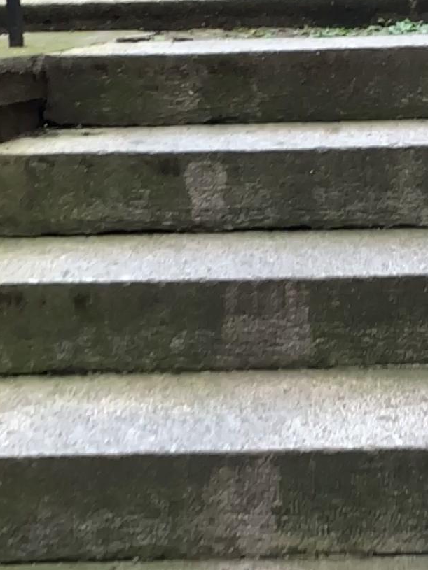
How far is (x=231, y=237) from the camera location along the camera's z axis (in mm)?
2176

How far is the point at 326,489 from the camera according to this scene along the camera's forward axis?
175cm

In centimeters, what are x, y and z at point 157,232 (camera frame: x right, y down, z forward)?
(-11, -11, 227)

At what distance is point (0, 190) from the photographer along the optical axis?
230 centimetres

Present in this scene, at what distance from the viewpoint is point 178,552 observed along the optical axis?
1.75 metres

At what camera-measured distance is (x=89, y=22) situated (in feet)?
9.80

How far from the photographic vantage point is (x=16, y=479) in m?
1.74

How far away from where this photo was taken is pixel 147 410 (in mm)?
1877

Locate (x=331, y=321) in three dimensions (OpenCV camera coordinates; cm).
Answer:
(21, 6, 200)

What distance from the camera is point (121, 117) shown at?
8.19ft

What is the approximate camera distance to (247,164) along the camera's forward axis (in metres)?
2.30
